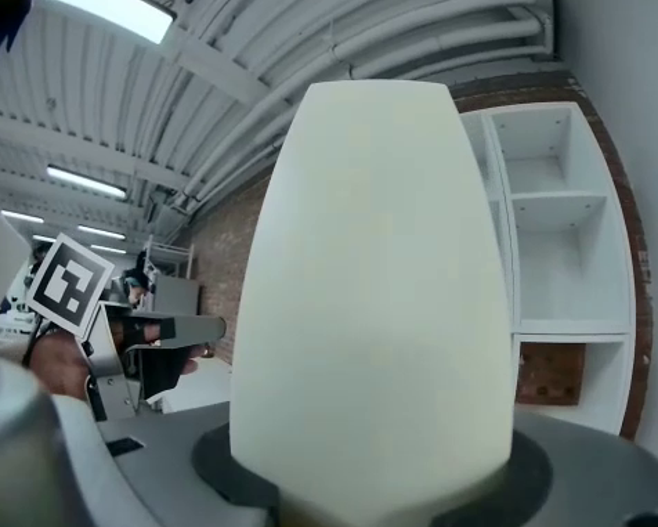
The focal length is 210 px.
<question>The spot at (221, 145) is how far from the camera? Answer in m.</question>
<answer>roughly 1.637 m</answer>
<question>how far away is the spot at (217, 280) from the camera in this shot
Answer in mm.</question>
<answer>roughly 2167 mm</answer>
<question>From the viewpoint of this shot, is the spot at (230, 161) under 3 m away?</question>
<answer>yep</answer>
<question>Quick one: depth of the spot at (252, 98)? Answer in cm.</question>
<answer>roughly 142.8 cm</answer>
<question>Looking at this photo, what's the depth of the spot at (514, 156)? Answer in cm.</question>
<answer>roughly 55.5 cm</answer>
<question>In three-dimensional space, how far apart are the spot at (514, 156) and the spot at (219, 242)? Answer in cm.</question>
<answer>roughly 263.9 cm</answer>
